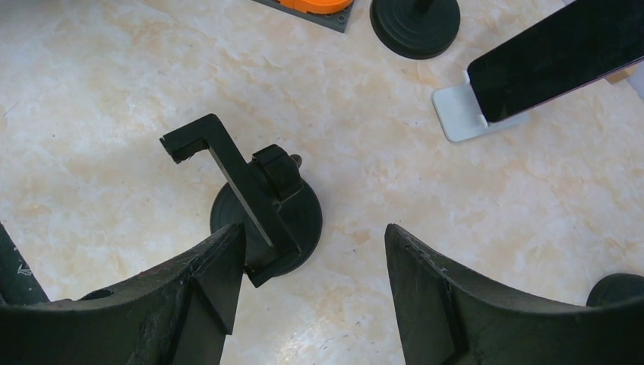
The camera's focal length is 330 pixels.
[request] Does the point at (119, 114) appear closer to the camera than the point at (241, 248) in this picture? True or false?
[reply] false
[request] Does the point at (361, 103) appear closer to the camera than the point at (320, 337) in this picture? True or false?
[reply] false
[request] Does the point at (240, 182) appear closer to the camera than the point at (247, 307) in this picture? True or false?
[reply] true
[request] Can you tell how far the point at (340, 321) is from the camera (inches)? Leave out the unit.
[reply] 13
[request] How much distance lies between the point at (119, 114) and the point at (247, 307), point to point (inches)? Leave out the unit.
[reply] 9
